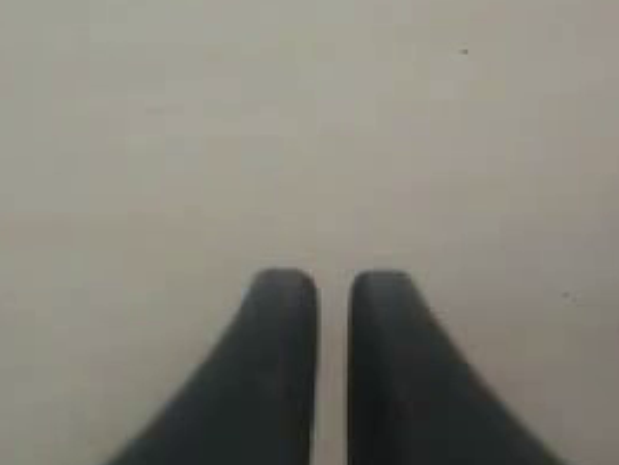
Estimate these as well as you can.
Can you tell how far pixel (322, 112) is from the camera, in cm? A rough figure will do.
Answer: 47 cm
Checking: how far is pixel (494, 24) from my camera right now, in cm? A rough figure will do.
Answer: 51 cm
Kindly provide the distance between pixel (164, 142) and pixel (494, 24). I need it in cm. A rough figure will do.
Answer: 16 cm
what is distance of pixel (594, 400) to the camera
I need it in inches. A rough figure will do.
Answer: 14 in
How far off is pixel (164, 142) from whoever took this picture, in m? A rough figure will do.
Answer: 0.46 m
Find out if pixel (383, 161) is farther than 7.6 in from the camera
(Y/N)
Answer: Y
